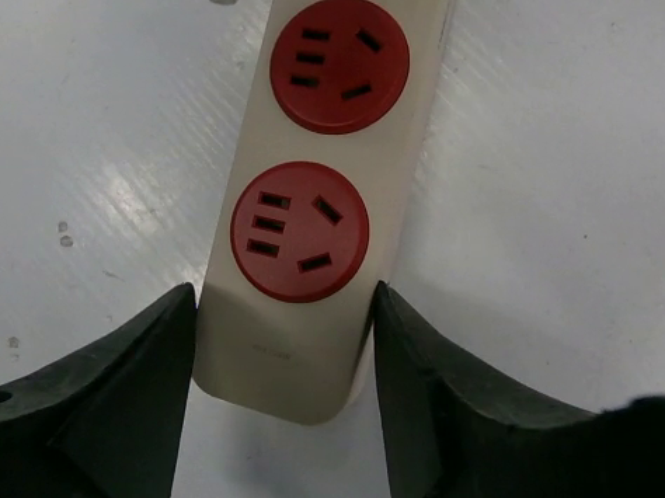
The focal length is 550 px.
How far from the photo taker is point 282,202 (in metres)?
0.144

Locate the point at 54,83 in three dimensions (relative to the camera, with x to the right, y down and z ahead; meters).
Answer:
(-0.096, -0.057, 0.183)

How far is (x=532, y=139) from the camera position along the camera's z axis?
6.68 inches

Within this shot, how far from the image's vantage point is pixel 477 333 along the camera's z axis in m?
0.170

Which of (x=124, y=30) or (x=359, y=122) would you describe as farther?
(x=124, y=30)

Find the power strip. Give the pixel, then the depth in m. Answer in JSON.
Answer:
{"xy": [327, 152], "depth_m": 0.144}

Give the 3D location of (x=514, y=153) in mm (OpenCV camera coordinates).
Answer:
(55, -29, 170)

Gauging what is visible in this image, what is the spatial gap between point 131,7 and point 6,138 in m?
0.063

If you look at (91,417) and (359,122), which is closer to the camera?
(91,417)

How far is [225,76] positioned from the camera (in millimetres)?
178

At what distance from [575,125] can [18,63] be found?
186mm

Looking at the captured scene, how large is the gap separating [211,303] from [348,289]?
0.037 m

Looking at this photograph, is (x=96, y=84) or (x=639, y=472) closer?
(x=639, y=472)

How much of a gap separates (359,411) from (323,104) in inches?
3.66

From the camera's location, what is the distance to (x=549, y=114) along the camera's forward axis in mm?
169

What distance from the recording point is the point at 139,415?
0.331 feet

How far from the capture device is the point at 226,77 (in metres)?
0.178

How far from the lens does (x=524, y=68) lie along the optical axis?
0.170m
